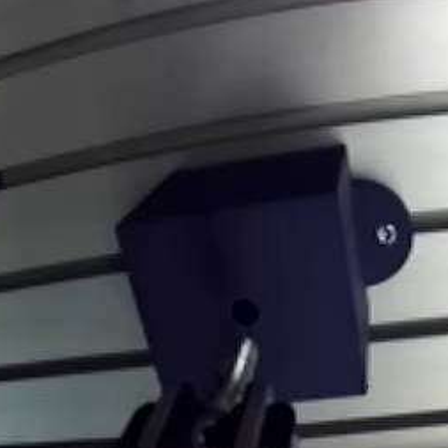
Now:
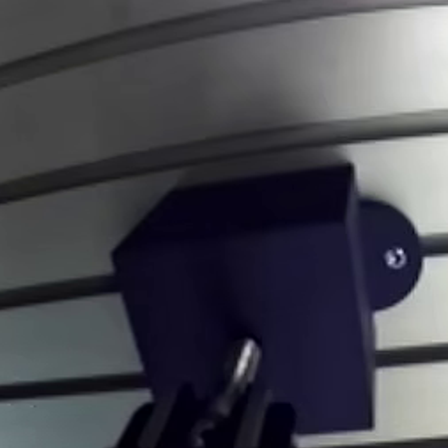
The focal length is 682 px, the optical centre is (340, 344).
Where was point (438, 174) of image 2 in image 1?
[427, 154]
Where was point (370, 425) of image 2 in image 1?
[364, 399]
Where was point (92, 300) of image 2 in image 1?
[98, 279]
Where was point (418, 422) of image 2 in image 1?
[410, 396]
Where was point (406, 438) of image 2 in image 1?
[398, 412]
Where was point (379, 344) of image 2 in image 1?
[372, 319]
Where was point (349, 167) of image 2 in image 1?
[342, 148]
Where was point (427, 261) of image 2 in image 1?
[417, 237]
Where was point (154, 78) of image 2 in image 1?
[156, 66]
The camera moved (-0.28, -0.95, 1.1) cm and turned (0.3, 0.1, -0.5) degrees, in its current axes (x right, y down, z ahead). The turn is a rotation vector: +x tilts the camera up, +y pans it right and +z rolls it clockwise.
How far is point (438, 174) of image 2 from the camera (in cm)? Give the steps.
Match in image 1: (427, 154)
Lens distortion: too large to triangulate
Depth by eye ≈ 25.8 cm
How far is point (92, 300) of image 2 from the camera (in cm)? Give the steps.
Match in image 1: (98, 279)
Lens distortion: too large to triangulate
Depth by eye ≈ 29.0 cm
